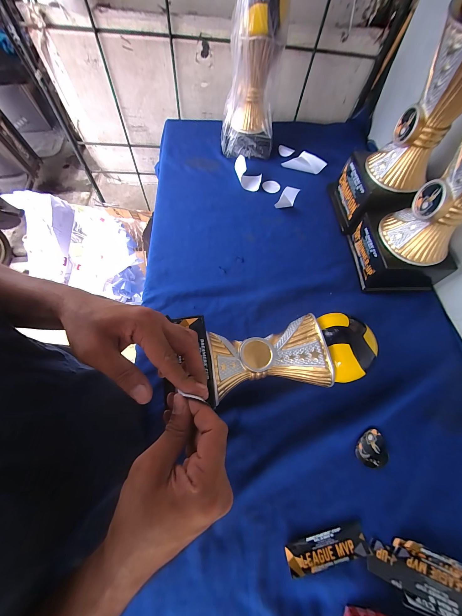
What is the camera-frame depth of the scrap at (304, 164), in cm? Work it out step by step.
Edges: (283, 162), (321, 170)
Real size across the view ≈ 12.0 cm
Apparent size = √((321 - 283)² + (170 - 162)²) = 39 px
Focal length ≈ 230 px
Distance from the camera = focal length × real size / apparent size = 230 × 12.0 / 39 = 70.8 cm
